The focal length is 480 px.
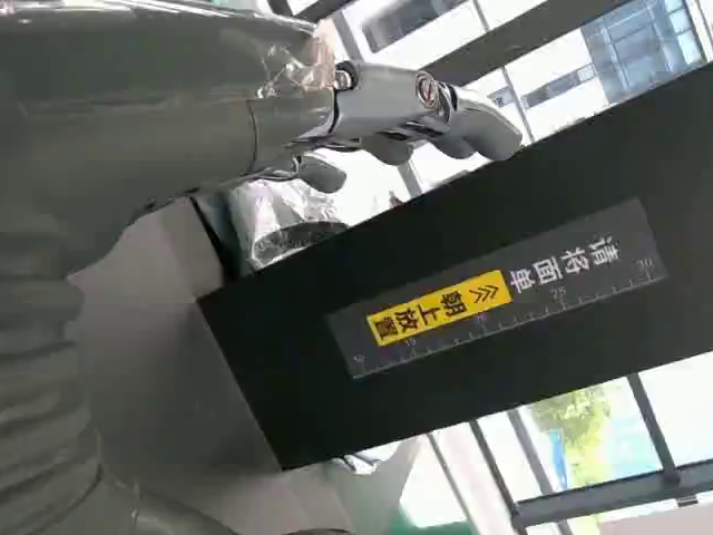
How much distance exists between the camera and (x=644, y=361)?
0.236 meters

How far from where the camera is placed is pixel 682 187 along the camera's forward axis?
0.215 m

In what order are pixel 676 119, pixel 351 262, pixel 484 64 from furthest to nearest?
pixel 484 64
pixel 351 262
pixel 676 119

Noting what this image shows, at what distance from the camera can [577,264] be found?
0.240 metres

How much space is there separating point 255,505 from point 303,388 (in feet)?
0.253

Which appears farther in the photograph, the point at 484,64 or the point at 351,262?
the point at 484,64

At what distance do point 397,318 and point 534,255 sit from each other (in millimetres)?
88

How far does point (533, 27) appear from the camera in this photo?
1.582m

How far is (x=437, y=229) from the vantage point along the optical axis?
266 mm

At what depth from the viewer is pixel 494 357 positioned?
0.267 m

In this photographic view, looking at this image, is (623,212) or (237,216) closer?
(623,212)

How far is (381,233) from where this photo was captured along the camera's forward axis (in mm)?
280

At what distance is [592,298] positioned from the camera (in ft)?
0.787

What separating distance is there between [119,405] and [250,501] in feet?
0.343

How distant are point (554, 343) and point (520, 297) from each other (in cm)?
3.2

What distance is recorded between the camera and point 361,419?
30.9cm

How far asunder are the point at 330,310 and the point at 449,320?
0.250 ft

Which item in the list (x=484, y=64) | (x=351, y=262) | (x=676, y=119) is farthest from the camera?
(x=484, y=64)

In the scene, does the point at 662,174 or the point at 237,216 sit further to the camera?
the point at 237,216

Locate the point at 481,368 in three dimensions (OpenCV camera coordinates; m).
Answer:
(0.073, 0.059, 0.271)

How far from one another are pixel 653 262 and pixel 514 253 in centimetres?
6.9

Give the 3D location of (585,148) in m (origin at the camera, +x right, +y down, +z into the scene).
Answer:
(0.114, -0.059, 0.228)

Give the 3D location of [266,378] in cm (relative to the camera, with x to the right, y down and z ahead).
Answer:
(-6.0, 7.6, 33.3)
